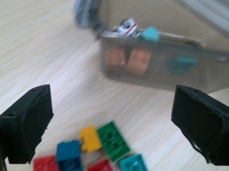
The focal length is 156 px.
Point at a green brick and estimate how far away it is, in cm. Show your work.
Position in the image: (111, 139)
Edges: (102, 126), (121, 157)
Apparent size = √((121 − 102)² + (157 − 126)²) = 36 px
Physical size ≈ 4.8 cm
Distance = focal length × physical size / apparent size = 156 × 4.8 / 36 = 20.8 cm
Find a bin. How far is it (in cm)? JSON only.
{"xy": [169, 67], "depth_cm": 19.2}
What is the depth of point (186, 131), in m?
0.086
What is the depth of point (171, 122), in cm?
25.0
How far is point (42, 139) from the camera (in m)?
0.233
